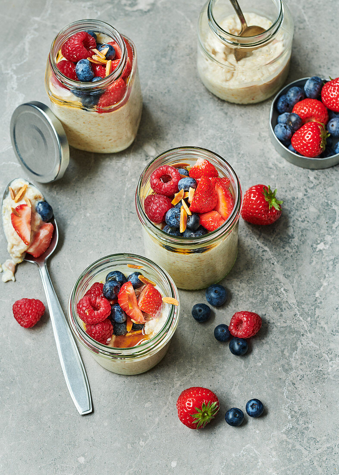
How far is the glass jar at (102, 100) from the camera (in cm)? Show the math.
Endpoints: (93, 19), (93, 152)
Actual size ≈ 11.2 cm
Size in the image = 152 - 19 = 133 px
Focal length ≈ 1070 px
Distance from the camera = focal length * actual size / size in the image = 1070 * 11.2 / 133 = 90.1 cm
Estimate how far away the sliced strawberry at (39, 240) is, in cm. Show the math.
Endpoints: (51, 222), (33, 256)
Actual size ≈ 3.2 cm
Size in the image = sqrt((51 - 33)^2 + (256 - 222)^2) = 38 px
Distance from the camera = focal length * actual size / size in the image = 1070 * 3.2 / 38 = 90.1 cm
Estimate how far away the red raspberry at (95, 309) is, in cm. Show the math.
Endpoints: (76, 309), (111, 309)
Actual size ≈ 2.7 cm
Size in the image = 111 - 76 = 35 px
Distance from the camera = focal length * actual size / size in the image = 1070 * 2.7 / 35 = 82.5 cm
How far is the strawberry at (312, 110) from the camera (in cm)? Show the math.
Endpoints: (292, 111), (327, 111)
Actual size ≈ 3.1 cm
Size in the image = 327 - 292 = 35 px
Distance from the camera = focal length * actual size / size in the image = 1070 * 3.1 / 35 = 94.8 cm
